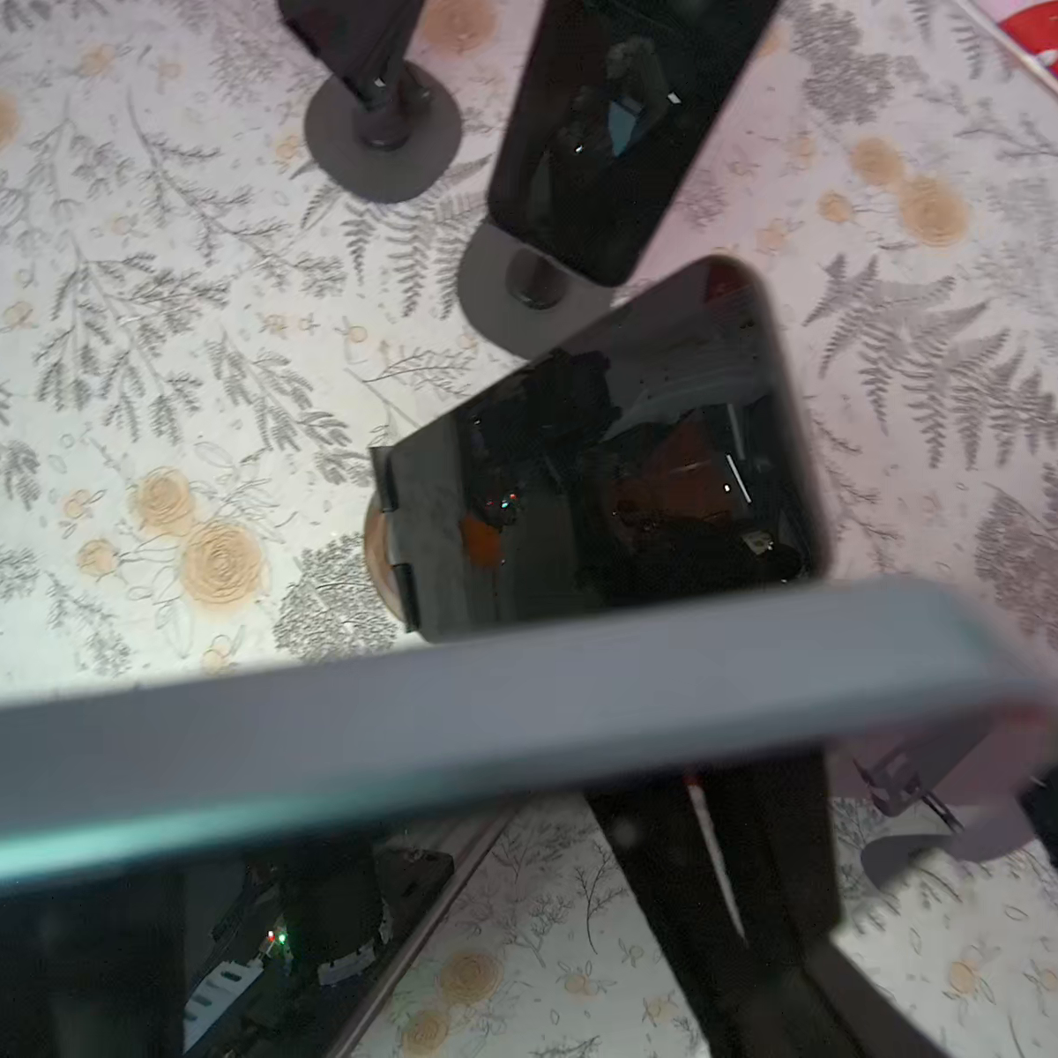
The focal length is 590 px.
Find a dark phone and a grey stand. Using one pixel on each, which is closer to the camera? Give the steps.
Dark phone: pixel (632, 71), depth ≈ 20.3 cm
Grey stand: pixel (385, 170), depth ≈ 32.3 cm
Depths: 20.3 < 32.3
Answer: dark phone
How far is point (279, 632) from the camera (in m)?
0.283
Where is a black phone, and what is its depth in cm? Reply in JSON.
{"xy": [356, 34], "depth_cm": 25.4}
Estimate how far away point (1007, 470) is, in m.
0.315
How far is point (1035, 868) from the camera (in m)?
0.284
